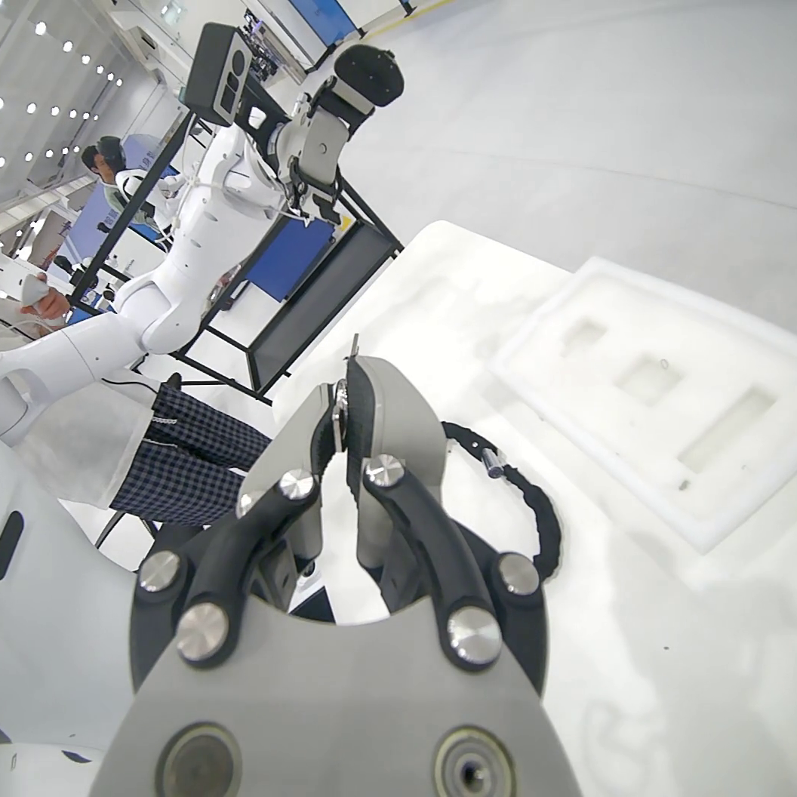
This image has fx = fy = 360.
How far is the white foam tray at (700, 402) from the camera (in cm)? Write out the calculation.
Real span ≈ 20.7 cm
Edge pixels: (604, 467), (738, 310)
Span in the image = √((738 − 604)² + (467 − 310)²) = 206 px
Distance from the camera = focal length × real span ÷ span in the image = 360 × 20.7 ÷ 206 = 36.2 cm
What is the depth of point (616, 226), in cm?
116.5
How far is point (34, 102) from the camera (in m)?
4.643
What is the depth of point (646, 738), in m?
0.271
